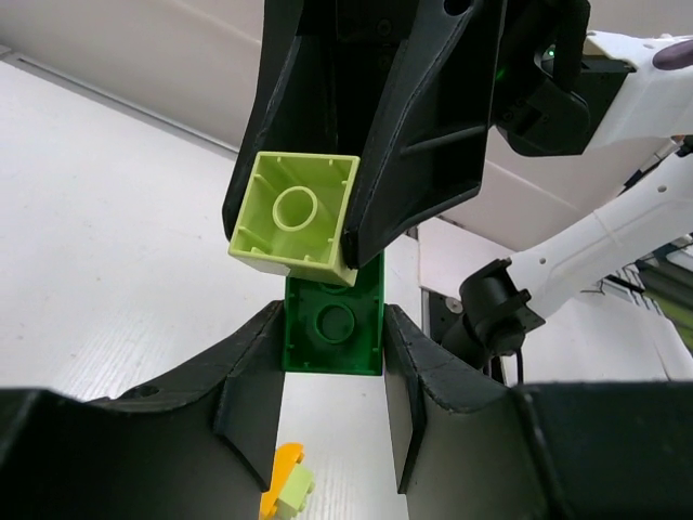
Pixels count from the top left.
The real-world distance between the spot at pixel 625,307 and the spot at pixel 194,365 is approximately 0.975m.
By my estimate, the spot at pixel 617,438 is 0.031m from the camera.
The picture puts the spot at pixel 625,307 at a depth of 0.859m.
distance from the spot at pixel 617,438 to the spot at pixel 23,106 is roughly 0.698m
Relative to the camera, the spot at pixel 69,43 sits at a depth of 0.632m.
